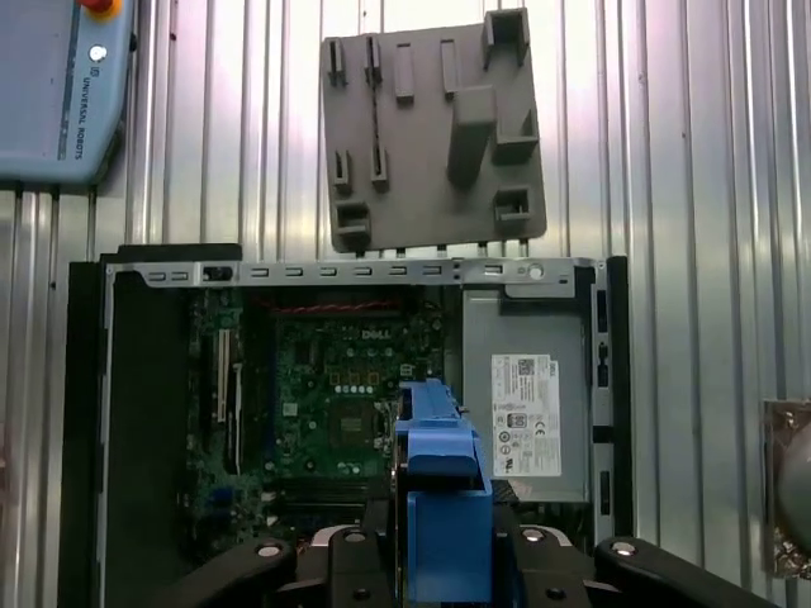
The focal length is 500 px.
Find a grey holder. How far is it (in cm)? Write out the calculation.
Location: (432, 114)
Edge pixels: (422, 31), (440, 243)
Size in the image = √((440 − 422)² + (243 − 31)²) = 213 px
True size ≈ 21.4 cm
Distance = focal length × true size ÷ size in the image = 500 × 21.4 ÷ 213 = 50.2 cm
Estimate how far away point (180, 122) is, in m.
0.513
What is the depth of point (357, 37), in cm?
49.9
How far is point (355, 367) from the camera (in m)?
0.471
